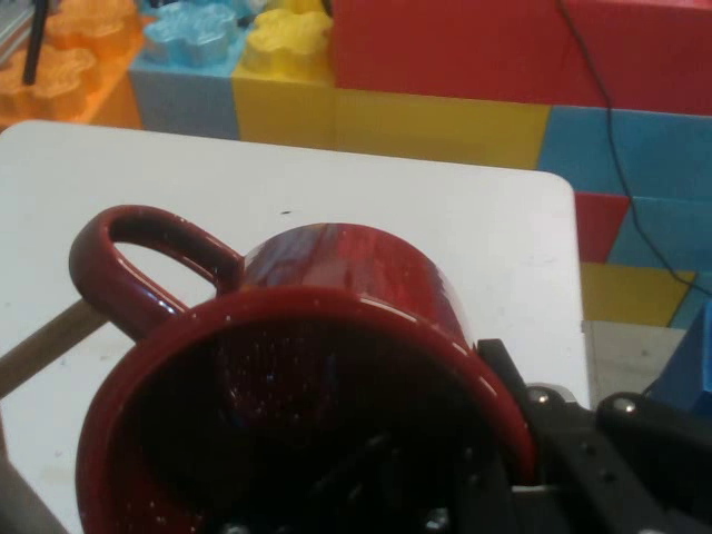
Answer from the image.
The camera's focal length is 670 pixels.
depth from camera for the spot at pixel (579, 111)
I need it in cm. About 94.0 centimetres
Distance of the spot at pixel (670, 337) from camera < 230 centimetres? Yes
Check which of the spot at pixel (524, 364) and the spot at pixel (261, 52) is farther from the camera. The spot at pixel (261, 52)
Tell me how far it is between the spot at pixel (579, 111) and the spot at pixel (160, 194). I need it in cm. About 59.6 centimetres
